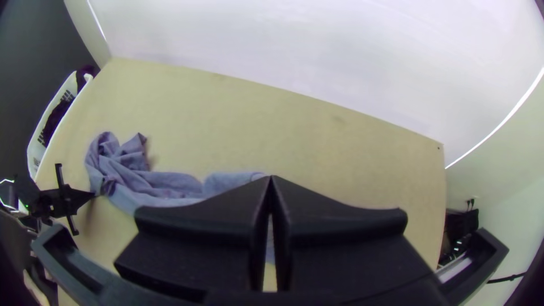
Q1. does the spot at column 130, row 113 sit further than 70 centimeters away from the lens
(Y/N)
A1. N

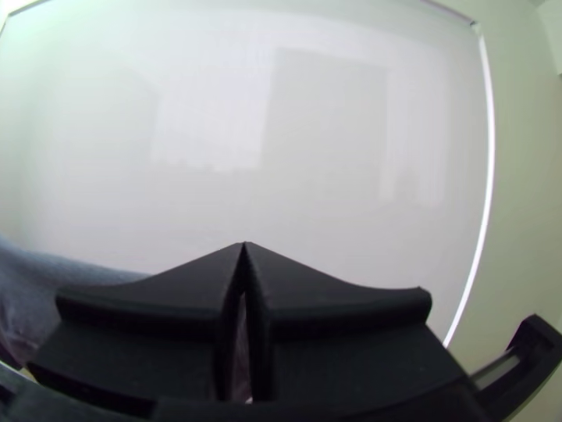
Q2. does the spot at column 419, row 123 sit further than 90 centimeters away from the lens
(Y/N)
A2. N

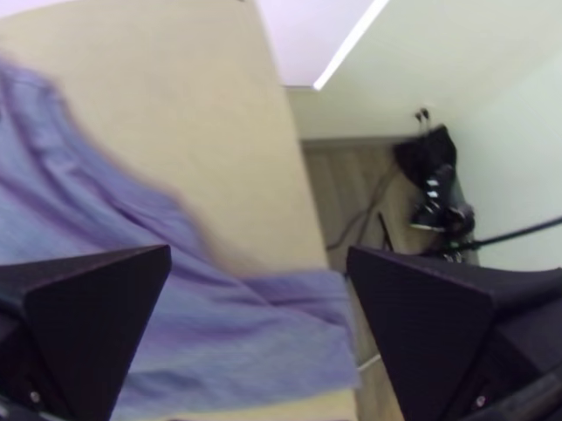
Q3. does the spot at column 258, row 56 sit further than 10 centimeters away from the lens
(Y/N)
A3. Y

